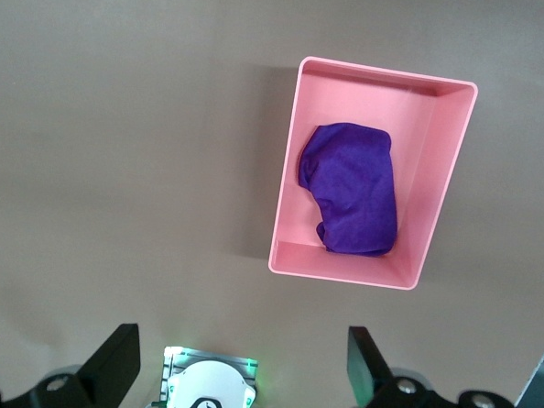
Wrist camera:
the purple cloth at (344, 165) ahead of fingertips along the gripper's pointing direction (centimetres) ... 42
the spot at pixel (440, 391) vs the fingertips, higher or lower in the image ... lower
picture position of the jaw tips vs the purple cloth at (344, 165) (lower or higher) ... lower
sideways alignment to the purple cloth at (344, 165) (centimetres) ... right by 13
